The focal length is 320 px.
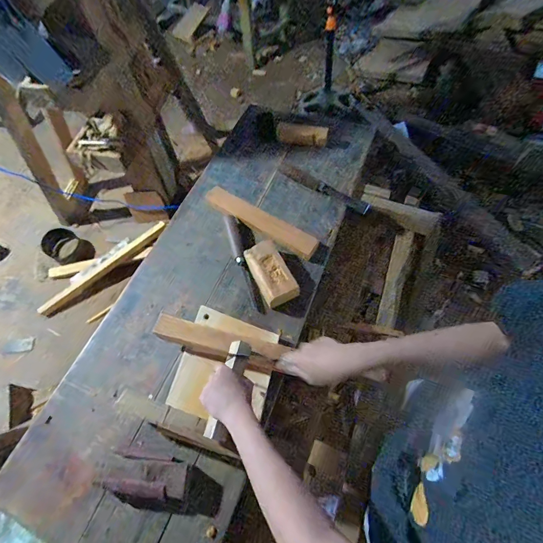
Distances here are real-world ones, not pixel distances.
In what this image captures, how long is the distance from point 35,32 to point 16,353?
1315 mm

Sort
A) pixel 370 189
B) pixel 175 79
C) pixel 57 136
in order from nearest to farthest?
pixel 370 189 → pixel 175 79 → pixel 57 136

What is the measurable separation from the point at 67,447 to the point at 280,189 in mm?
742

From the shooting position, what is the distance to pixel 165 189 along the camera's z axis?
5.605ft

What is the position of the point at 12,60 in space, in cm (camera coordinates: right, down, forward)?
(-73.1, -59.5, 91.8)

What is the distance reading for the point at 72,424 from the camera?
627 millimetres

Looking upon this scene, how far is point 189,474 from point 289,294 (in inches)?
14.82

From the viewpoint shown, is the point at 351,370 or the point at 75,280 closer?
the point at 351,370

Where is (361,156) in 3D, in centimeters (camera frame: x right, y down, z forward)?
(25.2, -32.2, 90.7)

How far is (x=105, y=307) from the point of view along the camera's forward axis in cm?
164.7

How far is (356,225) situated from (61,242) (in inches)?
64.70

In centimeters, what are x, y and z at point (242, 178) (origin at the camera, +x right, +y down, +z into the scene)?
(-8.2, -26.8, 93.3)

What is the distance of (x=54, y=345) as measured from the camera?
154.7 cm

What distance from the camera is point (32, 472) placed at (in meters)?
0.59

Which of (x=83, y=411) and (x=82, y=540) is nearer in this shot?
(x=82, y=540)

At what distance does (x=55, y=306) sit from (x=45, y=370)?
0.982ft

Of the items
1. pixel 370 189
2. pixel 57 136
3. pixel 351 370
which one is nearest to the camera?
pixel 351 370

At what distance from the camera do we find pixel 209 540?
541 mm

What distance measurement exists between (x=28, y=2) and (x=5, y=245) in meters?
1.39

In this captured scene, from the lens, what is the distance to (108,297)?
164.7cm

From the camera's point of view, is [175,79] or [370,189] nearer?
[370,189]

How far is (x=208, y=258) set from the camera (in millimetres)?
794

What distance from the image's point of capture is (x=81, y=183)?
68.35 inches
